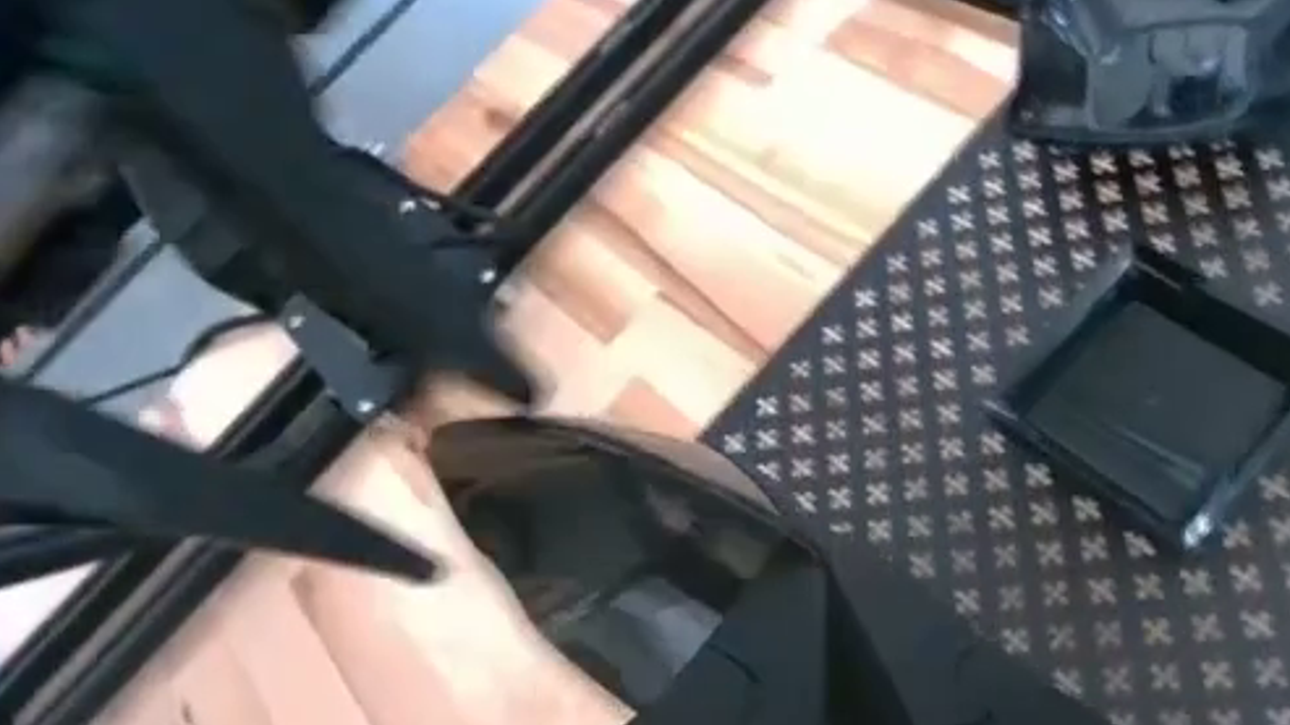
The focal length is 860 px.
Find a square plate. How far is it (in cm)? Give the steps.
Location: (1173, 386)
Endpoints: (1073, 313), (1260, 468)
Apparent span = sqrt((1260 - 1073)^2 + (468 - 313)^2) = 243 px
True span ≈ 6.0 cm
Distance = focal length * true span / apparent span = 860 * 6.0 / 243 = 21.2 cm
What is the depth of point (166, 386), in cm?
62.4
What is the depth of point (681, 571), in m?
0.133
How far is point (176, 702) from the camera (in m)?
0.496
